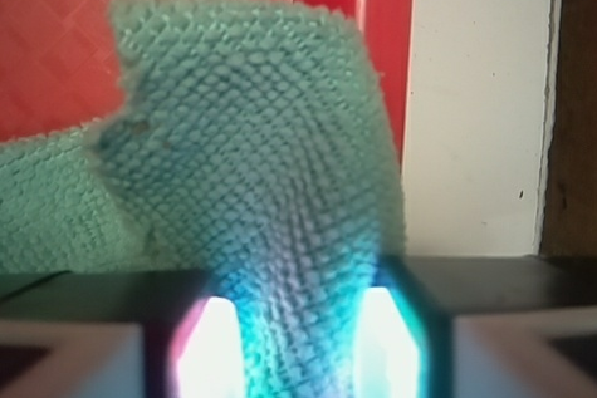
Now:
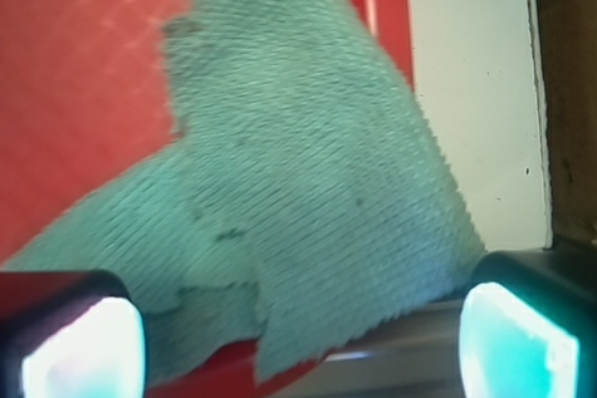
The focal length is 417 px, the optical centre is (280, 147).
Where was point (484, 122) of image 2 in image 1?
[481, 133]
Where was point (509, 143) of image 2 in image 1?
[506, 160]
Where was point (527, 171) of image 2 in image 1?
[521, 194]
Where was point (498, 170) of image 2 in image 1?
[488, 190]
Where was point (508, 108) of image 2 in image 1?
[510, 119]
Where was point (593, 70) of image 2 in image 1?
out of view
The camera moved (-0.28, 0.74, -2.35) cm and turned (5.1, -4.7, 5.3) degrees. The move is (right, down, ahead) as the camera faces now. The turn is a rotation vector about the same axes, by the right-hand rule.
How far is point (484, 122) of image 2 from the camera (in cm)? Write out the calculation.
In image 1: (481, 133)
Lens distortion: small
With the camera's turn undone = (481, 133) rotated by (-5.1, 4.7, -5.3) degrees = (524, 149)
Shift in x = 524 - 484 = 40 px
Pixels from centre = 524 - 280 = 244 px
Depth = (focal length * move right - pixels from centre * move ahead) / shift = (417 * (-0.28) - 244 * (-2.35)) / 40 = (-116.76 - (-573.4)) / 40 = 456.64 / 40 = 11.4 cm
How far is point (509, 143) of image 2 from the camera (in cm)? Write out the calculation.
In image 1: (506, 160)
Lens distortion: small
With the camera's turn undone = (506, 160) rotated by (-5.1, 4.7, -5.3) degrees = (556, 175)
Shift in x = 556 - 509 = 47 px
Pixels from centre = 556 - 280 = 276 px
Depth = (focal length * move right - pixels from centre * move ahead) / shift = (417 * (-0.28) - 276 * (-2.35)) / 47 = (-116.76 - (-648.6)) / 47 = 531.84 / 47 = 11.3 cm
